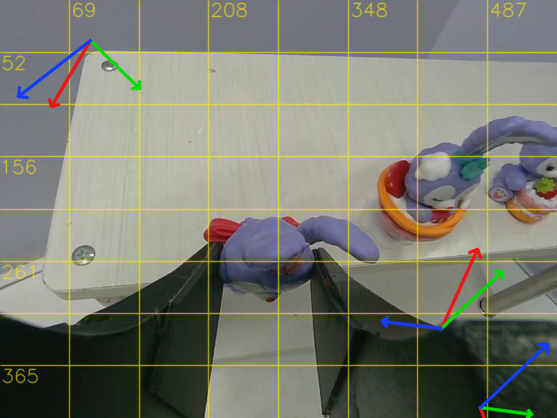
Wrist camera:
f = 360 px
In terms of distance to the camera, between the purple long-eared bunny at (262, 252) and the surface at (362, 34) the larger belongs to the surface at (362, 34).
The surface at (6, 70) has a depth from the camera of 0.320 m.
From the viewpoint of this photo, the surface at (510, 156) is 0.279 m away.
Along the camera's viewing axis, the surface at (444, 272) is 0.538 m out.
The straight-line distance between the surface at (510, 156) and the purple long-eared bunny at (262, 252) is 0.257 m.
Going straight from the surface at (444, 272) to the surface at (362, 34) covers 0.389 m.
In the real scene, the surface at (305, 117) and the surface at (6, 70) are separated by 0.278 m, point to point.
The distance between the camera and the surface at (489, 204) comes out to 0.251 m.
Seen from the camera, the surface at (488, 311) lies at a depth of 0.503 m.
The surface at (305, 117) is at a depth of 0.272 m.
